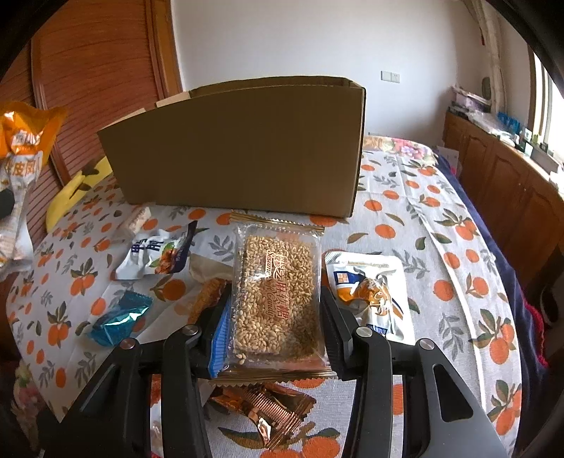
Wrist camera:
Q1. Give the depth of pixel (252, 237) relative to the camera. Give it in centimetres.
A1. Somewhere near 11.9 centimetres.

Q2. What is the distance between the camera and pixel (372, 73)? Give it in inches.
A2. Around 51.7 inches.

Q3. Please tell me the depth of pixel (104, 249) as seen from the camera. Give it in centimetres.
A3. I'd say 19.9 centimetres.

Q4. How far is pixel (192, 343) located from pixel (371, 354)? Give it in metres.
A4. Close to 0.063 metres.

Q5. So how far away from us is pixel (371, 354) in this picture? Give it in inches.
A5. Maybe 2.4 inches.

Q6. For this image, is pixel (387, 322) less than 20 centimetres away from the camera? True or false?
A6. true

